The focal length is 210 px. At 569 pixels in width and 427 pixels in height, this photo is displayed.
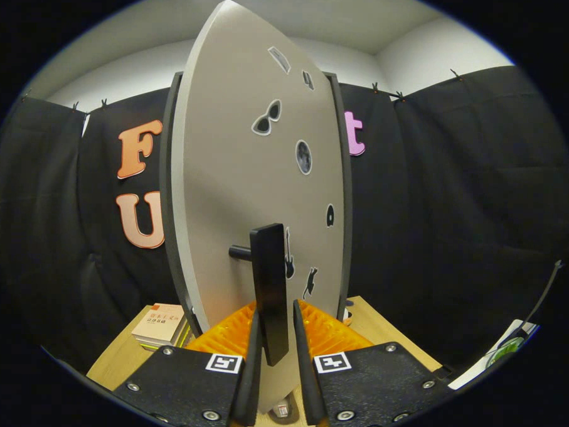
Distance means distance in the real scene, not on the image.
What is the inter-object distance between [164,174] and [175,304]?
833 millimetres

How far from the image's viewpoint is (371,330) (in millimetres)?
586

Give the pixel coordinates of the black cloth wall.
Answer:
(467, 202)

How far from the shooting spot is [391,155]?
0.928 meters

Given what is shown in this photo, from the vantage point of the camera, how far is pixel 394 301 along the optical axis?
97.4 centimetres

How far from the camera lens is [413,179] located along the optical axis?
94.3 centimetres

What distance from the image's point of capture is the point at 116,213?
2.388 ft

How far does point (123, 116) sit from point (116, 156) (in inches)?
10.16

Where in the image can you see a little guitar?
(288, 262)

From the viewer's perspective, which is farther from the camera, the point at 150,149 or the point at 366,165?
the point at 366,165

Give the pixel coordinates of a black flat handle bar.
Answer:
[270,291]

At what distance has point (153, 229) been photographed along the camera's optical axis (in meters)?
0.758

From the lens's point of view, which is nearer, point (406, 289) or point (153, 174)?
point (153, 174)

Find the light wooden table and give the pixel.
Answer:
[119, 359]

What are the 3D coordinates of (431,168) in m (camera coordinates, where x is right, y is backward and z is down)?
(0.769, -0.846, -0.270)

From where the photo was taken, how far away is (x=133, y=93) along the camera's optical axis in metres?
0.707

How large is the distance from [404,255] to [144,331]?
123.9 cm

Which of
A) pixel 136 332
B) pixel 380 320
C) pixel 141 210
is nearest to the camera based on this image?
pixel 136 332

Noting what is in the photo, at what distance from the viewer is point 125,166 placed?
2.350ft

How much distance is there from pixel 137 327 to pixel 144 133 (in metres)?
0.921

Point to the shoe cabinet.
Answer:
(170, 189)

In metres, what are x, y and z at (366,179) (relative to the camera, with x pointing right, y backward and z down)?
(0.388, -0.914, -0.187)
